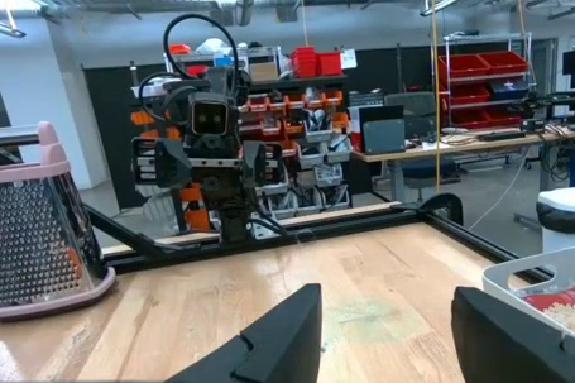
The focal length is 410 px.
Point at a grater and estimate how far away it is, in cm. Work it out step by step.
Position in the image: (27, 240)
Edges: (13, 128), (53, 312)
Size in pixels = √((53 - 13)² + (312 - 128)²) = 188 px
Physical size ≈ 24.7 cm
Distance from the camera = focal length · physical size / size in pixels = 410 · 24.7 / 188 = 53.9 cm
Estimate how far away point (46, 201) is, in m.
0.537
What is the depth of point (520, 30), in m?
4.558
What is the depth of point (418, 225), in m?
0.786
